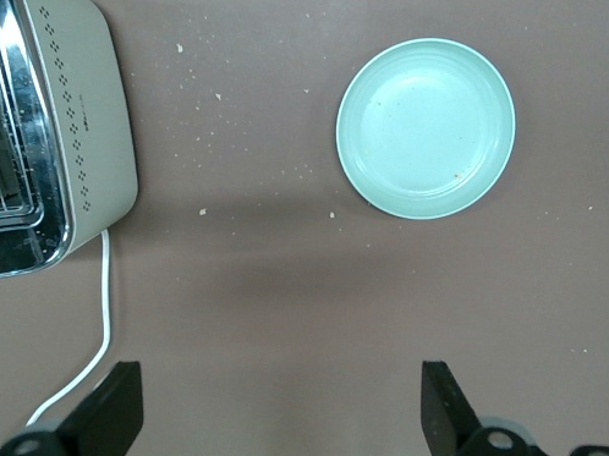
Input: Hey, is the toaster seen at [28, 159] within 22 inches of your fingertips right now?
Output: yes
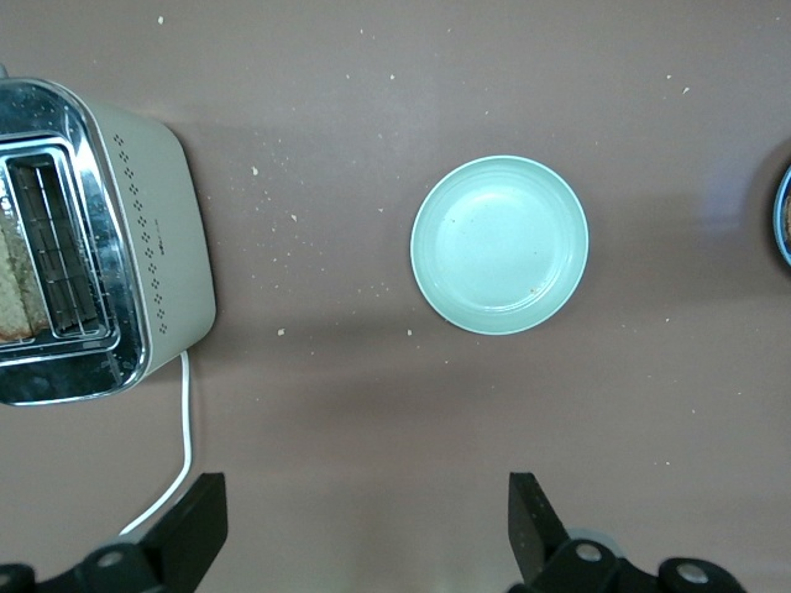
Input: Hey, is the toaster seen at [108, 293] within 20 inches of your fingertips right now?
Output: yes
